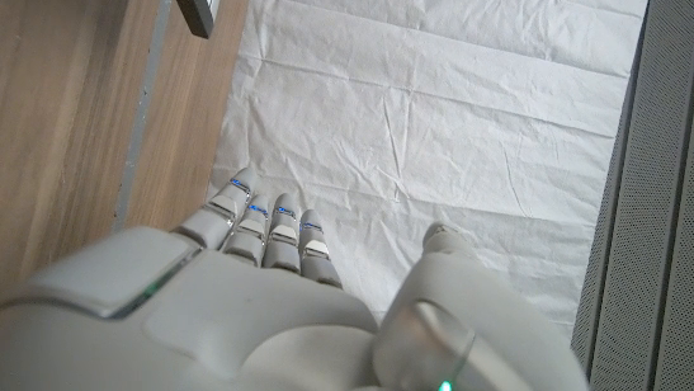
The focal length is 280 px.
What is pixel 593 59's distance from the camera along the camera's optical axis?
2.121 feet

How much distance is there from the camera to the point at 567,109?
0.638 m

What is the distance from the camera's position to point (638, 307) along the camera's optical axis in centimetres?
116.2

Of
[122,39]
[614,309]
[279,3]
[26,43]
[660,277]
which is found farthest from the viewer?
[614,309]

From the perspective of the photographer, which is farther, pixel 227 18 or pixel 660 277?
pixel 660 277

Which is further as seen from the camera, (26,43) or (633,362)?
(633,362)

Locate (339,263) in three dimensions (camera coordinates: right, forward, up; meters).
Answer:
(-0.016, 0.524, -0.118)

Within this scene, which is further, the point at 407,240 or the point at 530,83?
the point at 530,83

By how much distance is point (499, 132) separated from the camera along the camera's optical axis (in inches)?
23.91

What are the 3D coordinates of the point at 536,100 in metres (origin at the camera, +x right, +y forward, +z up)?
(0.396, 0.623, 0.184)

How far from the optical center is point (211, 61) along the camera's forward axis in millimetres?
393

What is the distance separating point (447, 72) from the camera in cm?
58.5

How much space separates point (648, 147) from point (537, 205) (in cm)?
101.6

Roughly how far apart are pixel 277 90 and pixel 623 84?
29.60 inches

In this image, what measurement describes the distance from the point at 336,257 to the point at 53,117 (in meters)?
0.425

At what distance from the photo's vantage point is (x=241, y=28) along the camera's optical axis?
1.634 feet

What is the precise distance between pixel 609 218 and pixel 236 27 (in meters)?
1.604

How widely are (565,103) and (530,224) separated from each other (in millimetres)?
250

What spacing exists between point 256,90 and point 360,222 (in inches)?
11.80

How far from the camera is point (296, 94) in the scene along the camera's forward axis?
20.81 inches

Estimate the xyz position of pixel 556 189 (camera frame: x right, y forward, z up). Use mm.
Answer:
(449, 638, 11)

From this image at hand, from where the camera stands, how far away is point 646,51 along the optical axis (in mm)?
1280

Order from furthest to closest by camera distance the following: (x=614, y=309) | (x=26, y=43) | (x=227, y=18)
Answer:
1. (x=614, y=309)
2. (x=227, y=18)
3. (x=26, y=43)
